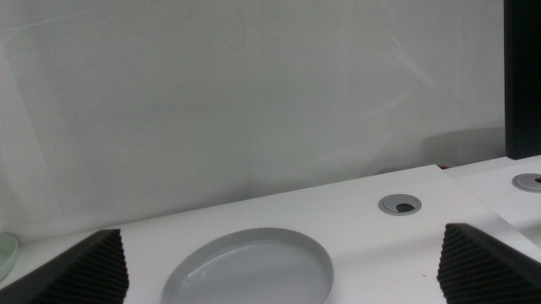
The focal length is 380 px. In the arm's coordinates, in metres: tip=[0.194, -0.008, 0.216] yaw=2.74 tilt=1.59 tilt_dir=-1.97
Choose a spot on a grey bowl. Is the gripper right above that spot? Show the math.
Grey bowl: pixel (249, 266)
Spot straight below the gripper: below the image
Gap right in the image: about -0.062 m
Gap up in the image: about 0.286 m
Image right, in the arm's axes = (cos(yaw), sin(yaw)) = (cos(2.74), sin(2.74)) = (-0.920, 0.391)
Image up, in the arm's axes = (-sin(yaw), cos(yaw)) = (-0.391, -0.920)
Move = gap right * image right + gap up * image up = -0.062 * (-0.920, 0.391) + 0.286 * (-0.391, -0.920) = (-0.055, -0.287) m
Target = tip + move = (0.194, -0.008) + (-0.055, -0.287) = (0.139, -0.295) m
Length of the move = sqrt((-0.055)^2 + (-0.287)^2) = 0.292 m
Lined up (within 0.02 m)? 0.292 >= 0.02, so no
